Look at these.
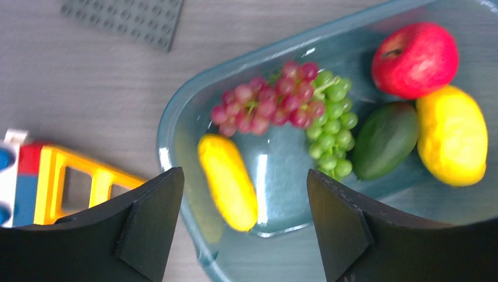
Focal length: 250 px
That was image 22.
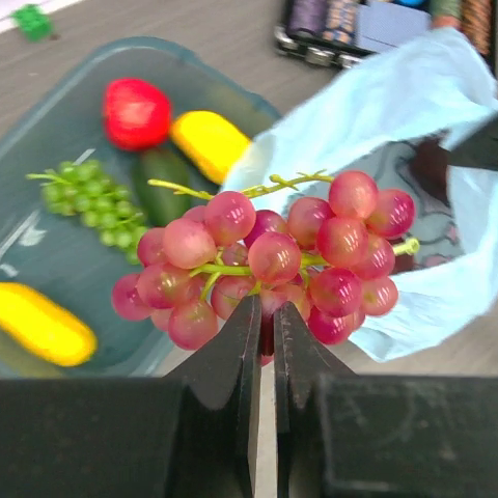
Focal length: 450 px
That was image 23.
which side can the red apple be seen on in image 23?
Left.
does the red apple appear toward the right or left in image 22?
Right.
